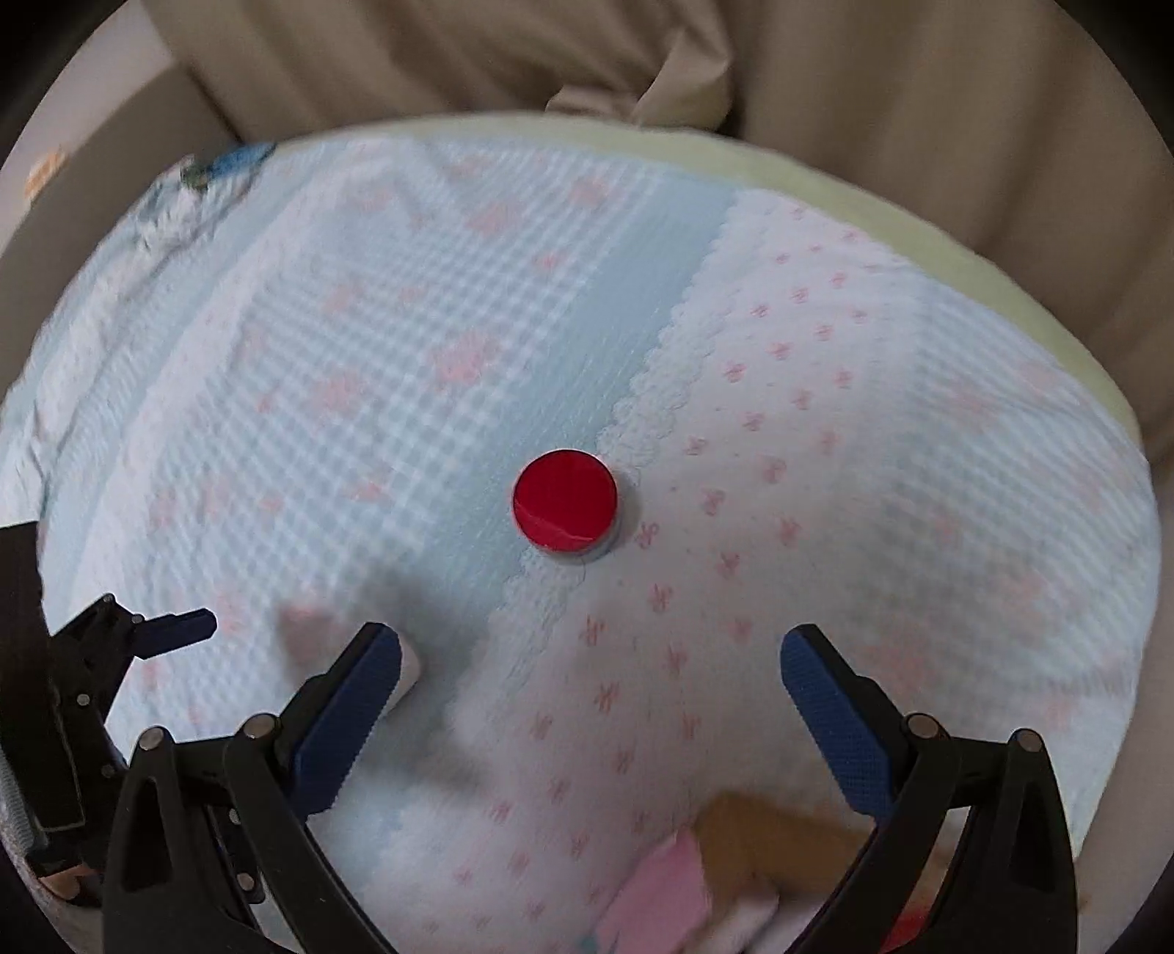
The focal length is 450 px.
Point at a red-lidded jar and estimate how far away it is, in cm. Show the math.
Position in the image: (564, 494)
Endpoints: (566, 449), (566, 558)
Size in pixels = 558 - 449 = 109 px
True size: about 5.2 cm
Depth = focal length * true size / size in pixels = 450 * 5.2 / 109 = 21.5 cm
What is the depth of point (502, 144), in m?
0.359
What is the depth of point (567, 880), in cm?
17.5
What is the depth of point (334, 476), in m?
0.262
